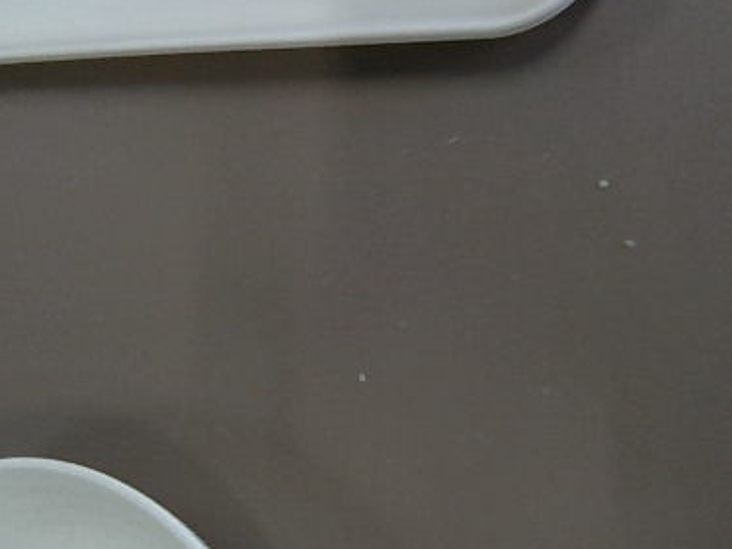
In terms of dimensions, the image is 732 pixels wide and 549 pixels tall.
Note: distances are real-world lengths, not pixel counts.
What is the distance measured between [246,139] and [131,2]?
0.070m

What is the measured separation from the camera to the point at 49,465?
0.278 m

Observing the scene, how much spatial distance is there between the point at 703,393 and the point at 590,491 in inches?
1.56

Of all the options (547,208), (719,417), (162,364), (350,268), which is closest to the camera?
(719,417)

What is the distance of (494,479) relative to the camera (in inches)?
9.95

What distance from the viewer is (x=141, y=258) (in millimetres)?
308

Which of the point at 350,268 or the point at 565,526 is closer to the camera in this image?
the point at 565,526

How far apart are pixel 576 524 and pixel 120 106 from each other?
0.206 metres

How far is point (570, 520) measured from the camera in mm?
243

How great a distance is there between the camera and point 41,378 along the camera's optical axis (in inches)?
12.51

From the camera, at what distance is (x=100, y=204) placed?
317mm

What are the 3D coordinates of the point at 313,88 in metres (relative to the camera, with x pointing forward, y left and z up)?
(0.290, 0.017, 0.059)

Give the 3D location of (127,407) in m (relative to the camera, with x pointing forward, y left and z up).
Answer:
(0.303, 0.080, -0.045)

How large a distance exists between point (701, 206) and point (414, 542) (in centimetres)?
12.3

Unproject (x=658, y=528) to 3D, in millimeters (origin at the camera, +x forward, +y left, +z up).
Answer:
(235, -77, -66)

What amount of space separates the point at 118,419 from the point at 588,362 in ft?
0.515

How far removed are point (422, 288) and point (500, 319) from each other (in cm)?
2.6

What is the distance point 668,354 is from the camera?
23.9 centimetres

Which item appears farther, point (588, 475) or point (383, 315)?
point (383, 315)

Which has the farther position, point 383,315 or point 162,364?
point 162,364

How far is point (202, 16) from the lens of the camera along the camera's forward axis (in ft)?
1.006

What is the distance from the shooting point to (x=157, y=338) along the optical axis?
301 millimetres

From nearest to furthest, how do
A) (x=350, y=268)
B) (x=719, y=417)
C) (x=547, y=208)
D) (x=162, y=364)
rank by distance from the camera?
(x=719, y=417) < (x=547, y=208) < (x=350, y=268) < (x=162, y=364)
